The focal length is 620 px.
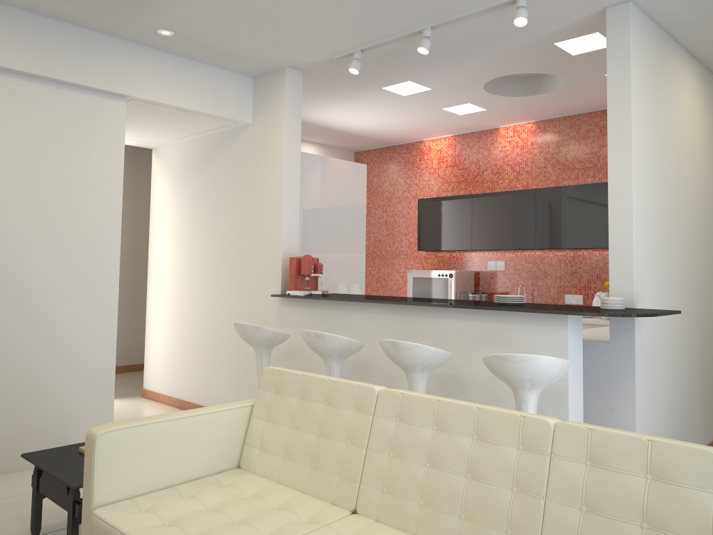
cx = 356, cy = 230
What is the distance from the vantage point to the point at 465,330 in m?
3.97

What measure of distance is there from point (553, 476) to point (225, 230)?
4.40 meters

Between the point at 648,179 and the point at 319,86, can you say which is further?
the point at 319,86

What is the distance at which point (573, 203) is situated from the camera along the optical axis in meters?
6.39

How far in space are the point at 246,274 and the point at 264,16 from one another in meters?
2.31

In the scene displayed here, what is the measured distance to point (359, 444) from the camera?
2.56 metres

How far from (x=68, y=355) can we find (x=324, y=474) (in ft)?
8.97

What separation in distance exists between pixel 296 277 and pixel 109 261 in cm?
145

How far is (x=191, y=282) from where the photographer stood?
625 cm

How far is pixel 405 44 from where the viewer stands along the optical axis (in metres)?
4.82

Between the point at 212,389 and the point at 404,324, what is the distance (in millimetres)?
2462

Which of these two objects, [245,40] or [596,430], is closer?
[596,430]

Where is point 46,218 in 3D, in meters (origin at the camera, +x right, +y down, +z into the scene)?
(-2.23, -0.09, 4.44)

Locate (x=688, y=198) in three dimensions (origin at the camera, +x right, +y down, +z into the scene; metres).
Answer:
(2.55, -0.25, 4.75)

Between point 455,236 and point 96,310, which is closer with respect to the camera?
point 96,310

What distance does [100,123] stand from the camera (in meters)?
4.75

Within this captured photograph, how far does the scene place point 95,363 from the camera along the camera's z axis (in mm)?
4658

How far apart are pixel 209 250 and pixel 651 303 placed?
3.93m

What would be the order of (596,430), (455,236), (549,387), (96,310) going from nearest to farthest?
(596,430) → (549,387) → (96,310) → (455,236)

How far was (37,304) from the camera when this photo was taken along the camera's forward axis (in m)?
4.37

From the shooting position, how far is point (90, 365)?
4.63 m

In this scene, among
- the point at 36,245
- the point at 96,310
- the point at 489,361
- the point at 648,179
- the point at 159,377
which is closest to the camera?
the point at 489,361

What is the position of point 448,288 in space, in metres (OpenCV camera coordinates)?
(1.09, 0.68, 7.25)
